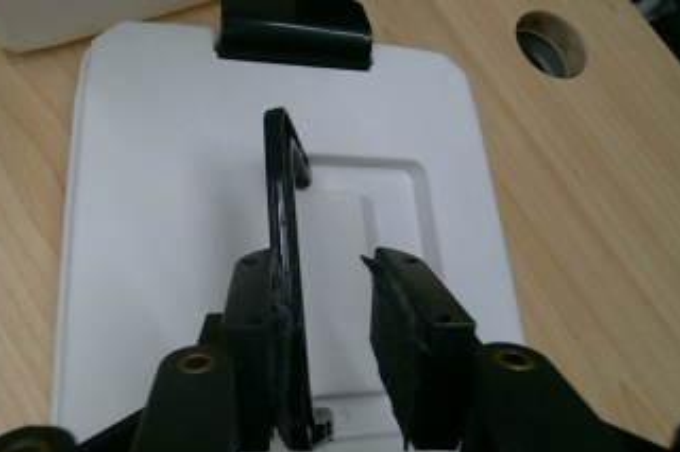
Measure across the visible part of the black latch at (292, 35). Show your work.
Physical size ~ 6.4 cm
Edges: (222, 35), (370, 35)
Size in the image = 370 - 222 = 148 px
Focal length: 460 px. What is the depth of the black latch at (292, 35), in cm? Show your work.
Depth = focal length * physical size / size in the image = 460 * 6.4 / 148 = 19.9 cm
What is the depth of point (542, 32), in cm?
29.4
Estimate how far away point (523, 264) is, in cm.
22.8
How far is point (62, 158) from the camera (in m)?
0.193
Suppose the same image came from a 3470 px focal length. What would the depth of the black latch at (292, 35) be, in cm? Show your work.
Depth = focal length * physical size / size in the image = 3470 * 6.4 / 148 = 150.1 cm
